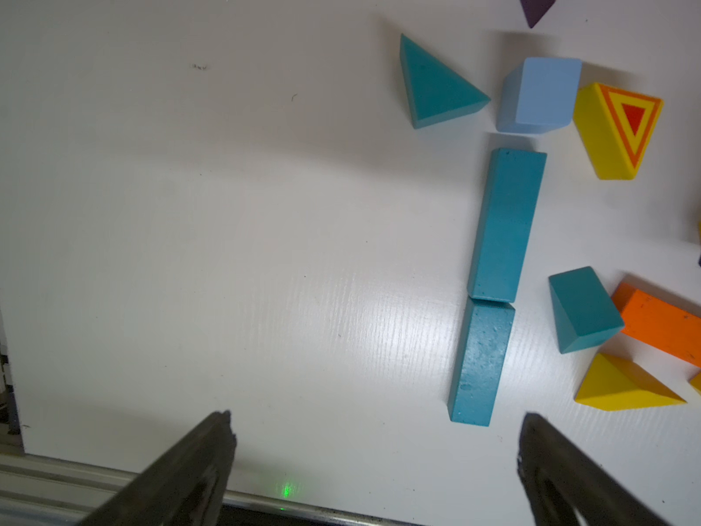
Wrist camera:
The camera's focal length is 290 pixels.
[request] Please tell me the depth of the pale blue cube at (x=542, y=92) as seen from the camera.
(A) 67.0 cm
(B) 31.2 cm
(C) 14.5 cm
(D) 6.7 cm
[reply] C
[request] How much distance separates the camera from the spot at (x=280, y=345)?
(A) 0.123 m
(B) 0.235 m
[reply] B
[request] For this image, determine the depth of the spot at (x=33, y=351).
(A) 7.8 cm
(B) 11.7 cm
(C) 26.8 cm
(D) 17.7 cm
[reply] C
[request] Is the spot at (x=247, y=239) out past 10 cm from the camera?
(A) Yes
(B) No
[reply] A
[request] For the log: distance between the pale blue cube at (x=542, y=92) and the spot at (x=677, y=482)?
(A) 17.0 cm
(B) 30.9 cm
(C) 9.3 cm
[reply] B
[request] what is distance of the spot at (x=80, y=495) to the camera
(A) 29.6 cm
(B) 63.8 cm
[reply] A
